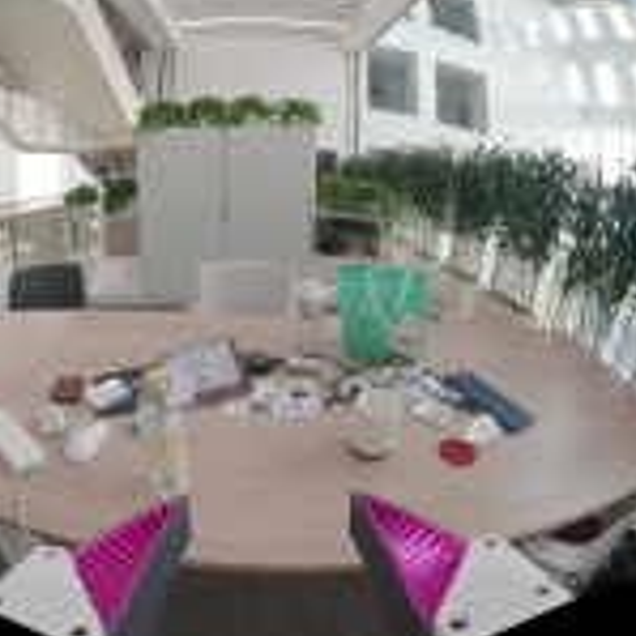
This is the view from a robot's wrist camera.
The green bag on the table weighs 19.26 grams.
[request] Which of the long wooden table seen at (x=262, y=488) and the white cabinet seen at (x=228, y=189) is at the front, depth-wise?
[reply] the long wooden table
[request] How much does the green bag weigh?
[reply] The green bag weighs 19.26 grams.
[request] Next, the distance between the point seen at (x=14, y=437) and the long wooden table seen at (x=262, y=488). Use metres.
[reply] 0.51 m
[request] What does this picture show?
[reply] A gripper with two pink-lined fingers faces a wooden table scattered with bottles, a cup, a green bag, cables and other small items, in a bright indoor space with plants.
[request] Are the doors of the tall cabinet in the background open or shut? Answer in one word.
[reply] Shut
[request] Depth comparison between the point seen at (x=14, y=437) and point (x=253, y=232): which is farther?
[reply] point (x=253, y=232)
